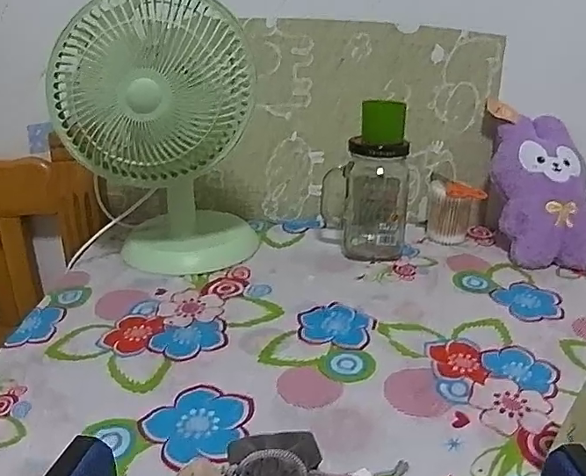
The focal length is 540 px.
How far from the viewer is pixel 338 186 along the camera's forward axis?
0.739 m

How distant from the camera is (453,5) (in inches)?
26.19

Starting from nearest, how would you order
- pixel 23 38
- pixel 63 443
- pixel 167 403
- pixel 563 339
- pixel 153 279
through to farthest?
pixel 63 443, pixel 167 403, pixel 563 339, pixel 153 279, pixel 23 38

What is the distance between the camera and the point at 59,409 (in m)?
0.382

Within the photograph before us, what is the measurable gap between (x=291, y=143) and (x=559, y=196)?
1.196 ft

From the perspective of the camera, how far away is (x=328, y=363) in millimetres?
447

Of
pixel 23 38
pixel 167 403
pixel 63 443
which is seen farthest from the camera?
pixel 23 38

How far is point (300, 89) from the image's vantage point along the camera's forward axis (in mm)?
717

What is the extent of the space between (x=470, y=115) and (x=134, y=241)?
1.579ft

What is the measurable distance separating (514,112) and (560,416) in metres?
0.466

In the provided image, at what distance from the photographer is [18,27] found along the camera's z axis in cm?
68.3

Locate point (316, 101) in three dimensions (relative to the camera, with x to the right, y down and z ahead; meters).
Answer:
(0.031, -0.187, 0.723)

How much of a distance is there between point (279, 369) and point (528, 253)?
14.40 inches

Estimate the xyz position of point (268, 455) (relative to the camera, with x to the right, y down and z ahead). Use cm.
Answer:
(-1.5, 12.3, 29.1)

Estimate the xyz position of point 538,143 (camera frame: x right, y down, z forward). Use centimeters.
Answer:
(32.4, -13.1, 66.1)

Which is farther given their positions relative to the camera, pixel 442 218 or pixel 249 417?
pixel 442 218

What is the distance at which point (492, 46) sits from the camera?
681mm

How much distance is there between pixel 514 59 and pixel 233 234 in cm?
45.5

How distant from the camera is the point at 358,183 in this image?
619 mm

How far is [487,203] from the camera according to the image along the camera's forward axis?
2.483 ft

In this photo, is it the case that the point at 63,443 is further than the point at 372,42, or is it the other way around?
the point at 372,42

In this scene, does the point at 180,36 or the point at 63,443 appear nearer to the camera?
the point at 63,443

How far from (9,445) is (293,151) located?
20.98 inches
